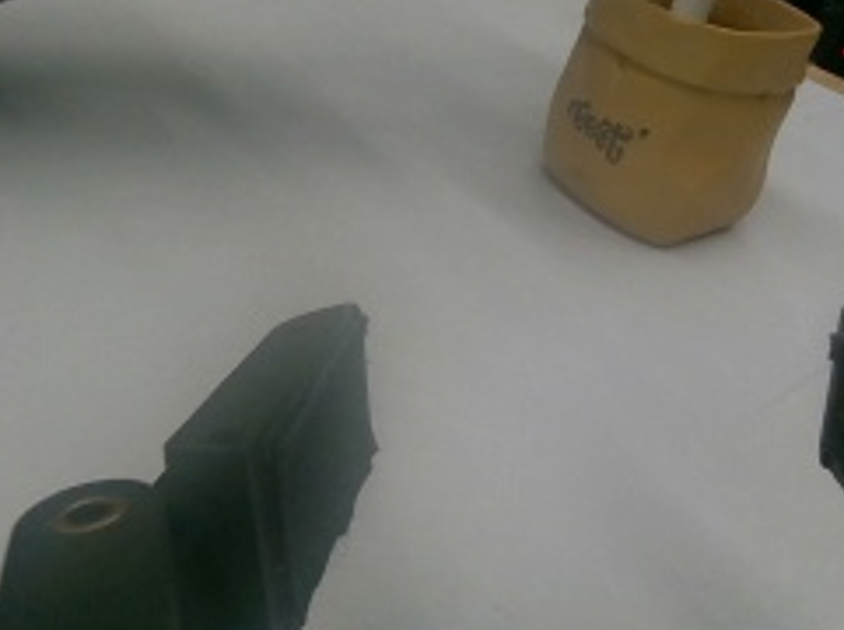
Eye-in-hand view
How wide is the small tan sack-shaped holder at (677,89) from the gripper's point of view?
7.5 centimetres.
